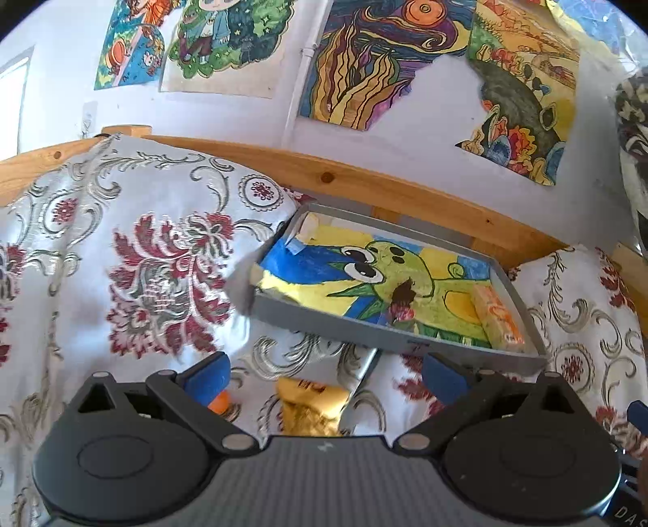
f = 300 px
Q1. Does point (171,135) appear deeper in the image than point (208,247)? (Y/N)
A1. Y

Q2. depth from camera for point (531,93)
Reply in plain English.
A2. It's roughly 39 cm from the lens.

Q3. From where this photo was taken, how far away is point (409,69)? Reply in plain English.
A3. It's about 42 cm away.

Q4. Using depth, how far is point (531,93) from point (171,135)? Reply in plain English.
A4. I'd say 73 cm.

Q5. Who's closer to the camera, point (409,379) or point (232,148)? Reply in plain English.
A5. Pretty sure it's point (409,379).

